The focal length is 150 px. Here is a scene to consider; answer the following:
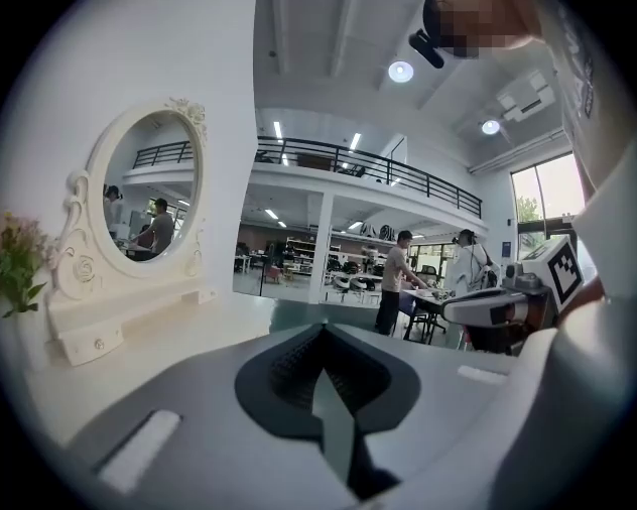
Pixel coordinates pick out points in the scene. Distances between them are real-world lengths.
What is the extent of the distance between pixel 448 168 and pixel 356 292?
4731 millimetres

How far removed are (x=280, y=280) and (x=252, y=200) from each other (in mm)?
2614

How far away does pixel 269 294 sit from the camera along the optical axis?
11.070 feet

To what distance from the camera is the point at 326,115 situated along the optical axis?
3.27 metres

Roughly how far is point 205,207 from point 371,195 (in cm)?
307.2

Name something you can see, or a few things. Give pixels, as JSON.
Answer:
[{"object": "tabletop", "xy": [167, 337]}]

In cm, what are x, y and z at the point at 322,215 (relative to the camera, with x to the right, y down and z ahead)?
(6.6, -75.0, 280.9)

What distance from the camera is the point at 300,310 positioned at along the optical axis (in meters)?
2.54

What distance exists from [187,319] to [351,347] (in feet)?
2.08

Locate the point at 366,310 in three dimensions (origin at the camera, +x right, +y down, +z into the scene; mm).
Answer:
(1003, 1180, 3027)

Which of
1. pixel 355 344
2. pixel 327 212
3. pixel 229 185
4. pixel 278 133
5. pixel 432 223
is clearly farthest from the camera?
pixel 278 133

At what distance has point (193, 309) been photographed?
0.50m

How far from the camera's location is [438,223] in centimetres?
331.9

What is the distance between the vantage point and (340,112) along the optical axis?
10.383 ft

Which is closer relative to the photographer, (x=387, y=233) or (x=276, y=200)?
(x=387, y=233)

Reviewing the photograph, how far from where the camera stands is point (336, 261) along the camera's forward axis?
10.295ft

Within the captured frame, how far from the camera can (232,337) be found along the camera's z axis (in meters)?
0.42

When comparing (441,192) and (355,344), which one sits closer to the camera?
(355,344)
